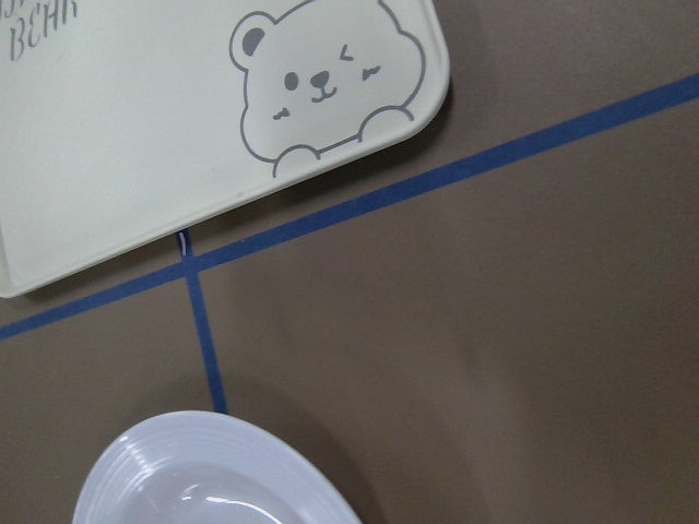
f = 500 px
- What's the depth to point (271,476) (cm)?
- 25.6 cm
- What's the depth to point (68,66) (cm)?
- 36.5 cm
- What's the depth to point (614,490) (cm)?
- 22.3 cm
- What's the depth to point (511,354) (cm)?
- 24.1 cm
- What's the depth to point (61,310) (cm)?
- 36.8 cm
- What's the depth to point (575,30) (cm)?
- 23.2 cm
